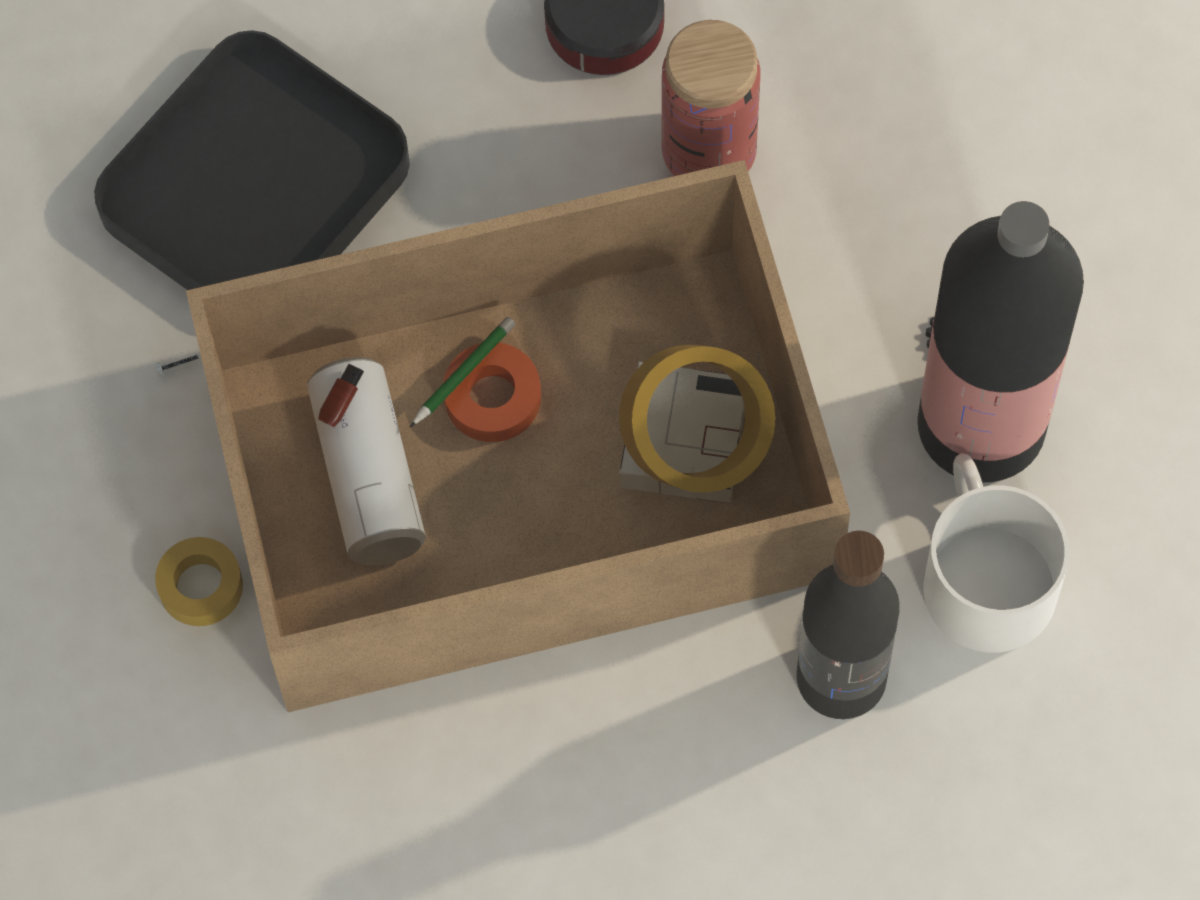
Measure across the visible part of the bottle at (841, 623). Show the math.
Real size ≈ 5.9 cm
Edge pixels: (802, 617), (895, 632)
Size in pixels = √((895 - 802)² + (632 - 617)²) = 94 px
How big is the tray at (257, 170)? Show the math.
Real size ≈ 19.0 cm
Edge pixels: (167, 274), (337, 80)
Size in pixels = √((337 - 167)² + (274 - 80)²) = 258 px
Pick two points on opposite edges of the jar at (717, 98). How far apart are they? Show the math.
Real size ≈ 6.5 cm
Edge pixels: (662, 98), (758, 98)
Size in pixels = 758 - 662 = 96 px
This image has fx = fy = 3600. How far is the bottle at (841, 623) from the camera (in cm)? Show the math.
Depth = focal length × real size / size in pixels = 3600 × 5.9 / 94 = 226.0 cm
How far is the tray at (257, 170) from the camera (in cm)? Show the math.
Depth = focal length × real size / size in pixels = 3600 × 19.0 / 258 = 265.1 cm
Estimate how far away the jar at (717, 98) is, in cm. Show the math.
Depth = focal length × real size / size in pixels = 3600 × 6.5 / 96 = 243.8 cm
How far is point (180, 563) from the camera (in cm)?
240.3
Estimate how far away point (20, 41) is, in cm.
257.4
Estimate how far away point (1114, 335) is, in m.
2.473
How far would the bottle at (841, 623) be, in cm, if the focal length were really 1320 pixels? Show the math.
Depth = focal length × real size / size in pixels = 1320 × 5.9 / 94 = 82.9 cm
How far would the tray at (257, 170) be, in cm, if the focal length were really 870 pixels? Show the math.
Depth = focal length × real size / size in pixels = 870 × 19.0 / 258 = 64.1 cm
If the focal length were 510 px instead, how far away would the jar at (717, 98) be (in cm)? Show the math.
Depth = focal length × real size / size in pixels = 510 × 6.5 / 96 = 34.5 cm
